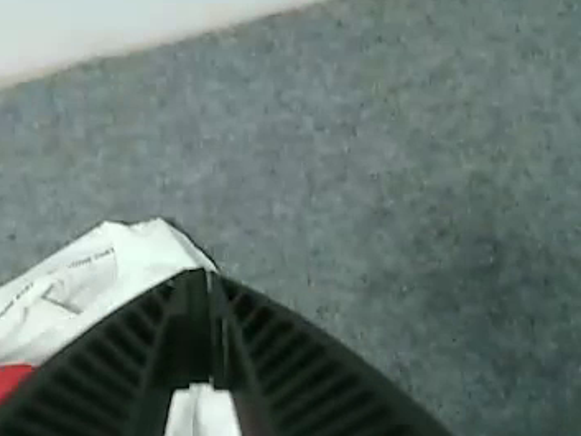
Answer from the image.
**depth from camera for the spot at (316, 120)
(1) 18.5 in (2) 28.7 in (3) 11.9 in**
(1)

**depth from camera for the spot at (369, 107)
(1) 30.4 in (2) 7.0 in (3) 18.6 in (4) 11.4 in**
(3)

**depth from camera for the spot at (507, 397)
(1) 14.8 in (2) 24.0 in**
(1)

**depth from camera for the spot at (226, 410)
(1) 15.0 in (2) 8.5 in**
(1)

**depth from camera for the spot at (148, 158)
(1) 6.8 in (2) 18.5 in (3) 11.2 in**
(2)

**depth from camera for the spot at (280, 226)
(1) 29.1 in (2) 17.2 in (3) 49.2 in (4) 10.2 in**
(2)

